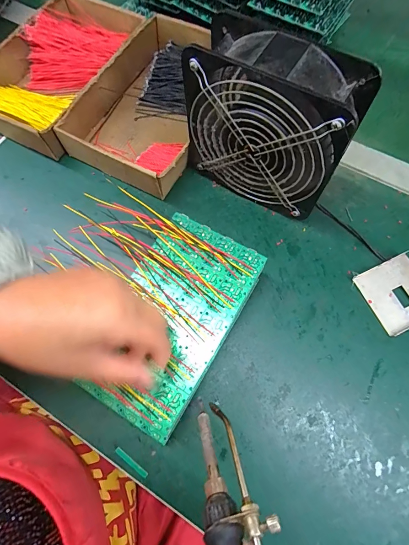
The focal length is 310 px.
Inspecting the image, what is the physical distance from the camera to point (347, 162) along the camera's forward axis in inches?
15.08

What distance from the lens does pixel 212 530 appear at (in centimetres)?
16.4

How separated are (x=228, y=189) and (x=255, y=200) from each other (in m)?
0.035

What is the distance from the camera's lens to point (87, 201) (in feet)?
1.227

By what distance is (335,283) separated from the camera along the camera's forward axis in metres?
0.329

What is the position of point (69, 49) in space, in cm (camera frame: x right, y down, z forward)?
(-18.8, -31.0, 43.0)

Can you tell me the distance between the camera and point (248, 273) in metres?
0.291

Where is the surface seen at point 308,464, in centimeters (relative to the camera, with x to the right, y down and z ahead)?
(9.2, 17.0, 27.4)

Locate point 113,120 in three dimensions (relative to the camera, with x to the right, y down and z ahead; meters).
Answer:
(-0.122, -0.204, 0.415)

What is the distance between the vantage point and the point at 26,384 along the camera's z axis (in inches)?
11.31

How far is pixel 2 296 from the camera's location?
0.188m

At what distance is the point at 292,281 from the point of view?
13.07 inches

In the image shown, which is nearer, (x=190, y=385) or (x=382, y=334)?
(x=190, y=385)

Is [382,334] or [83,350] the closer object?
[83,350]

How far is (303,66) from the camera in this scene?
0.771 feet

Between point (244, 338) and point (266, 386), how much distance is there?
0.049 metres

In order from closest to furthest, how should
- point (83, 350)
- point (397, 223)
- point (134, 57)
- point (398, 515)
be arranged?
point (83, 350) < point (398, 515) < point (397, 223) < point (134, 57)

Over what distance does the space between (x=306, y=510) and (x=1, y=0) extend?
31.05 inches

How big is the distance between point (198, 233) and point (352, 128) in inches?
6.11

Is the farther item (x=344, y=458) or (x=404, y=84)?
(x=404, y=84)

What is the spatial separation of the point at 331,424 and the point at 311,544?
94mm

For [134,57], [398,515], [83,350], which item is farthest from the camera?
[134,57]

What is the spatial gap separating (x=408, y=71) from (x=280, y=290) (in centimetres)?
40.4
